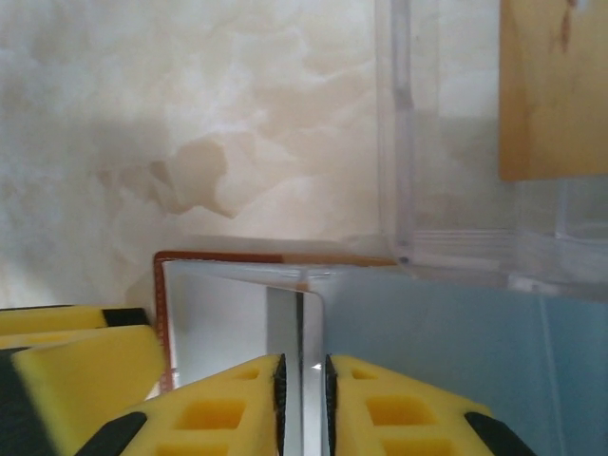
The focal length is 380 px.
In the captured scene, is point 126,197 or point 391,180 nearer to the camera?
point 391,180

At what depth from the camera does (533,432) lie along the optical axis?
0.08 m

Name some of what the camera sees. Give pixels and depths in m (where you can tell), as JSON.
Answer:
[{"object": "clear plastic case", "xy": [456, 142]}, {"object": "thin white-grey card", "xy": [286, 314], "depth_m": 0.113}, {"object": "tan card", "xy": [551, 85]}]

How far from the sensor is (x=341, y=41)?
0.10 m

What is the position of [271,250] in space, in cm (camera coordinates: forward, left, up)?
(12.1, 1.1, -0.6)

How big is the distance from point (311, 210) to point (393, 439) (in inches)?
2.69

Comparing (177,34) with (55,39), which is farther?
(55,39)

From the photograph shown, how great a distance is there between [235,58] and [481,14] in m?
0.07

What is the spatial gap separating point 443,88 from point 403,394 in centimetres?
7.0

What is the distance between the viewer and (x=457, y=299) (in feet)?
0.29

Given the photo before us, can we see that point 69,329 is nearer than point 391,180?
No

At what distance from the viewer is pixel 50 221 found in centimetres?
19.1

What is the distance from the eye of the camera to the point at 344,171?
10.6 centimetres

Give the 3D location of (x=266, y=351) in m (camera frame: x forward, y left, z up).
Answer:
(0.117, 0.012, -0.038)

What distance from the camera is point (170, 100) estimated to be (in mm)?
138

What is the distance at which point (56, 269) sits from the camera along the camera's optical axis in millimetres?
193

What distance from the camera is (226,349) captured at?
127 mm
